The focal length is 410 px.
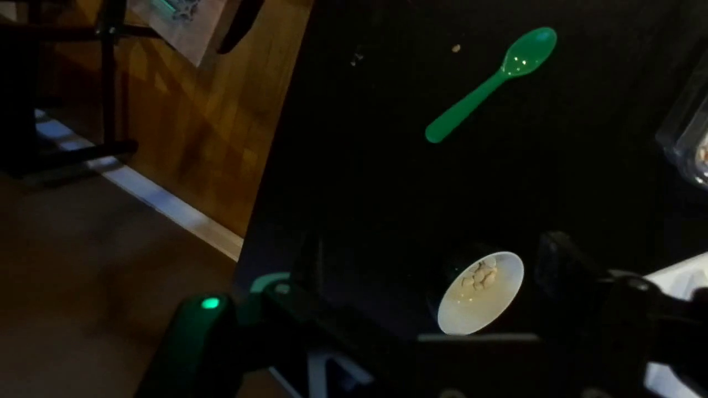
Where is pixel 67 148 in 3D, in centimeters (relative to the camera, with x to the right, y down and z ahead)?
(-126.7, -23.2, 178.4)

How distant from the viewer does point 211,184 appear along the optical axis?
172.3 centimetres

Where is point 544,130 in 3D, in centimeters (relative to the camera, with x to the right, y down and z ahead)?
(19.8, -7.4, 42.8)

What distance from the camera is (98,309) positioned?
1.212 m

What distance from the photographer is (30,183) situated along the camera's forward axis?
1.514 metres

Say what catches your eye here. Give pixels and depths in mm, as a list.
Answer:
- bowl [480,306]: 501 mm
- spoon [470,108]: 451 mm

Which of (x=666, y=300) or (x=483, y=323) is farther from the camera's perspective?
(x=483, y=323)

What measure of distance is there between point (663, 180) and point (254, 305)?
1.441 feet

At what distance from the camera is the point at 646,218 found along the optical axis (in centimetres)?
41.5

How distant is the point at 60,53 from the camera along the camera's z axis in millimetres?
1739

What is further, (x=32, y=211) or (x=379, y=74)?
(x=32, y=211)

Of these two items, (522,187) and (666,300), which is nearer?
(666,300)

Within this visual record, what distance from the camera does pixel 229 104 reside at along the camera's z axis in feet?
5.099

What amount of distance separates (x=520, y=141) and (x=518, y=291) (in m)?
0.184

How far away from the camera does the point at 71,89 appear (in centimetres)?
178.4

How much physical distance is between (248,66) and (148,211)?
753 millimetres

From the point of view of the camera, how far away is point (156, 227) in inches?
64.59

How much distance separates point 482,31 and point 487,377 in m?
0.414
